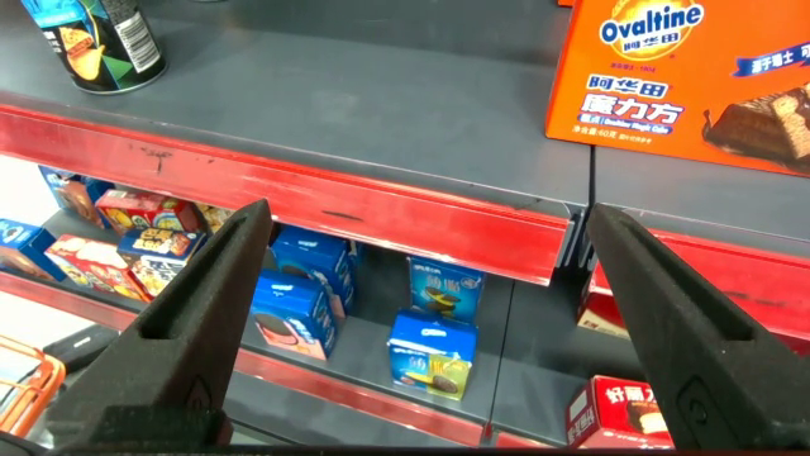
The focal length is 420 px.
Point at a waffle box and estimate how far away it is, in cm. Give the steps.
Position in the image: (432, 342)
Edge pixels: (389, 343), (471, 364)
Size in the image = sqrt((471 - 389)^2 + (364 - 343)^2) = 85 px
Physical size: about 9.4 cm
Depth = focal length * physical size / size in the image = 420 * 9.4 / 85 = 46.4 cm
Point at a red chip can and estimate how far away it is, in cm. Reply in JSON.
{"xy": [96, 32], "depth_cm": 27.4}
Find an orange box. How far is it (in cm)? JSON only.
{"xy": [681, 84], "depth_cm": 20.5}
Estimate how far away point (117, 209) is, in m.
0.663
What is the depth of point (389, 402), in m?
0.564
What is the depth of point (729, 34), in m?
0.185
